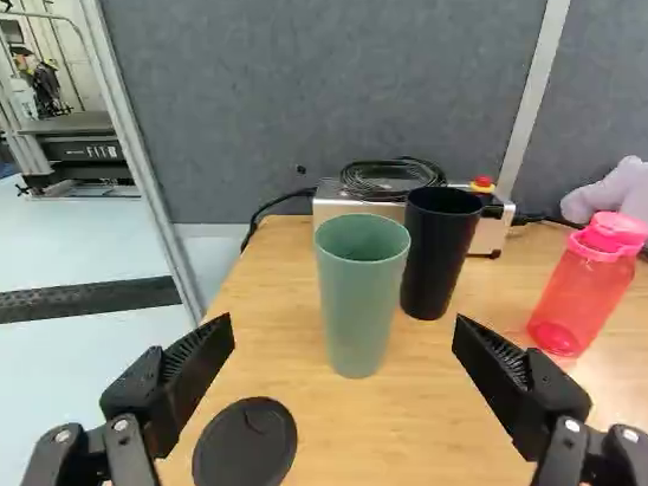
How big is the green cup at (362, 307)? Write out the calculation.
Physical size ≈ 17.8 cm
Edge pixels: (362, 214), (362, 376)
Size in pixels = 376 − 214 = 162 px
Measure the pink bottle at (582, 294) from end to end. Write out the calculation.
Physical size ≈ 17.4 cm
Edge pixels: (555, 353), (621, 214)
Size in pixels = √((621 − 555)² + (353 − 214)²) = 154 px
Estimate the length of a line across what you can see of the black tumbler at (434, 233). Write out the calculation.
Physical size ≈ 17.8 cm
Edge pixels: (408, 312), (450, 187)
Size in pixels = √((450 − 408)² + (312 − 187)²) = 132 px
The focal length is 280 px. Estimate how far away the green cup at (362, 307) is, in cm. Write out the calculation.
Depth = focal length × physical size ÷ size in pixels = 280 × 17.8 ÷ 162 = 30.8 cm
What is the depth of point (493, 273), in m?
0.488
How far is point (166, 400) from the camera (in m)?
0.115
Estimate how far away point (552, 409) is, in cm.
10.7
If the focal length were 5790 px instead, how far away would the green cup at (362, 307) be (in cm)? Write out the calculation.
Depth = focal length × physical size ÷ size in pixels = 5790 × 17.8 ÷ 162 = 636.2 cm
